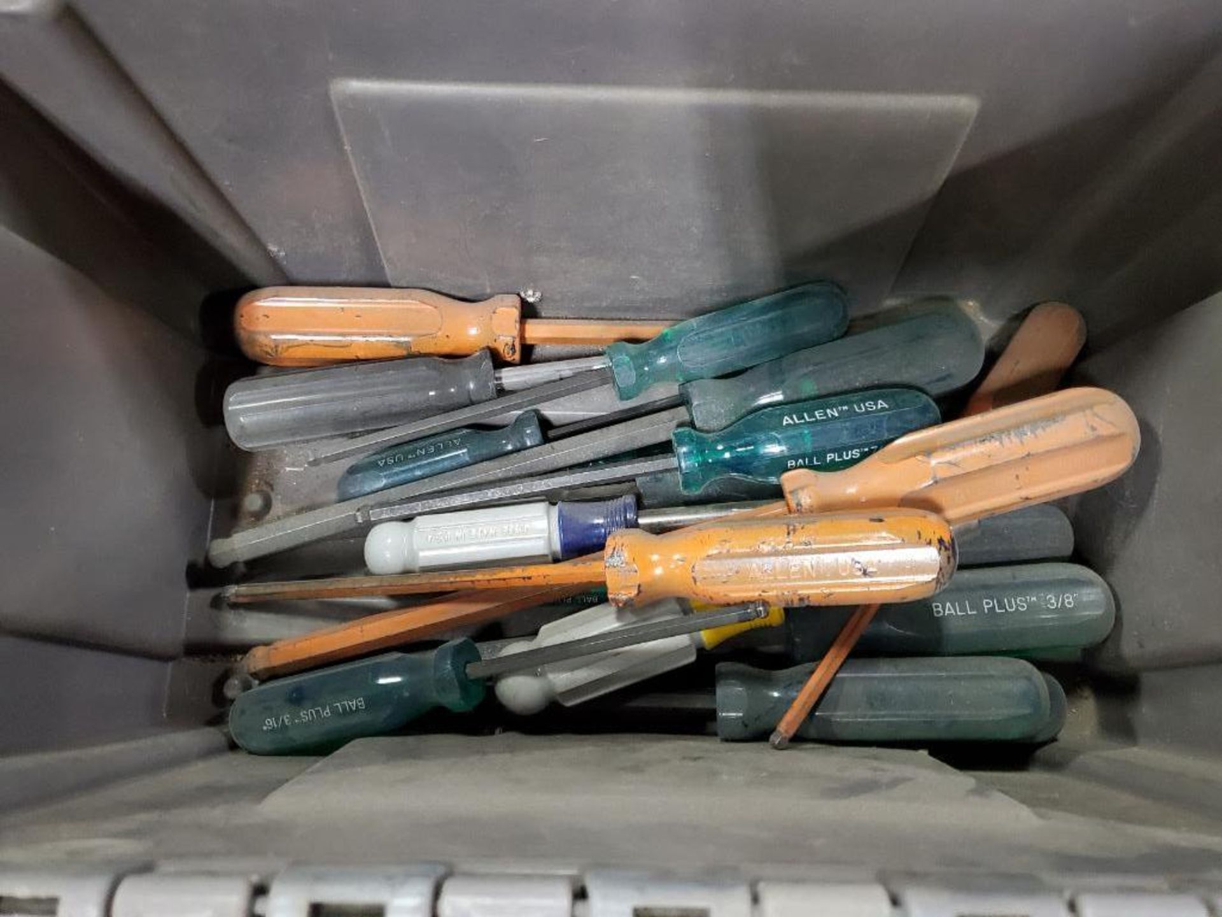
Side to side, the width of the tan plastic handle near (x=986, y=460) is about 2.8 cm.
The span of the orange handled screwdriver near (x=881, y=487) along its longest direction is 27.1 cm.
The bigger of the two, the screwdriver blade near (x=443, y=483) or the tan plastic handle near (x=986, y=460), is the screwdriver blade.
